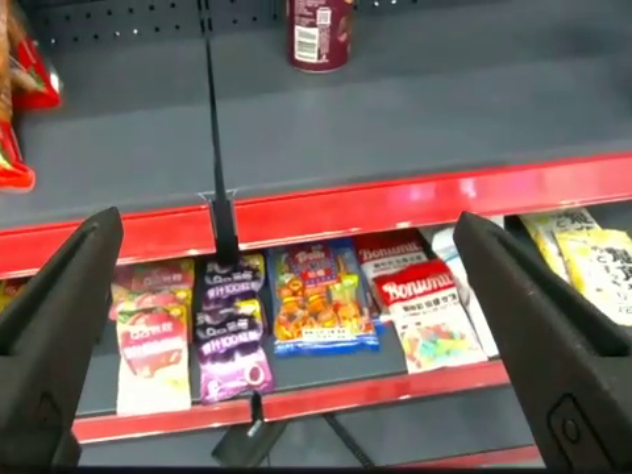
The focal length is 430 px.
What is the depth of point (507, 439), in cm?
95.0
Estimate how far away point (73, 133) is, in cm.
40.6
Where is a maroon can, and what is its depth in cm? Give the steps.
Position in the image: (307, 57)
Edges: (289, 36), (349, 36)
Size in pixels = 349 − 289 = 60 px
True size ≈ 6.0 cm
Depth = focal length × true size / size in pixels = 430 × 6.0 / 60 = 43.0 cm
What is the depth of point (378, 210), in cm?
33.7
